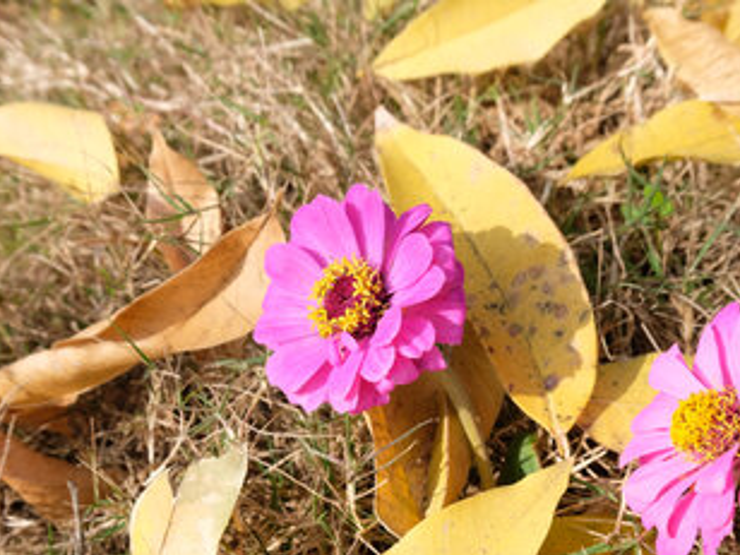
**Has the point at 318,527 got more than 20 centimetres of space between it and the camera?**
yes

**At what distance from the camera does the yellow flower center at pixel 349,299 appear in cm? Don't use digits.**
thirty-eight centimetres

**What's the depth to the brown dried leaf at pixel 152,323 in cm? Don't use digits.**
forty-two centimetres

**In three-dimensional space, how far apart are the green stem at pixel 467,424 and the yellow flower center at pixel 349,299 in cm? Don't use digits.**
four centimetres

